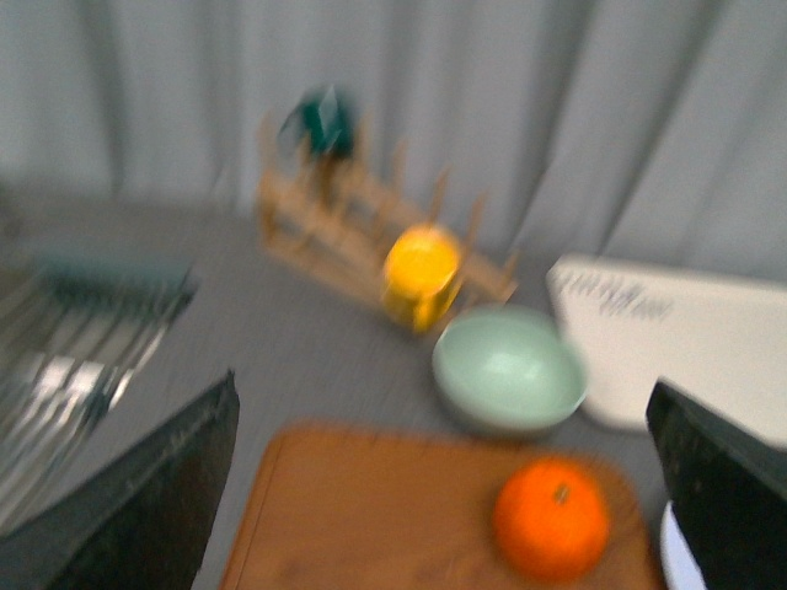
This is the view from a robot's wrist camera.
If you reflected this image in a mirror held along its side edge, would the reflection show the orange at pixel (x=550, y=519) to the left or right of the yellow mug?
left
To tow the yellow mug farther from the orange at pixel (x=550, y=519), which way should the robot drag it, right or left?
left
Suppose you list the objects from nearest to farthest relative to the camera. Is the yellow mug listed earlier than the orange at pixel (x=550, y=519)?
no
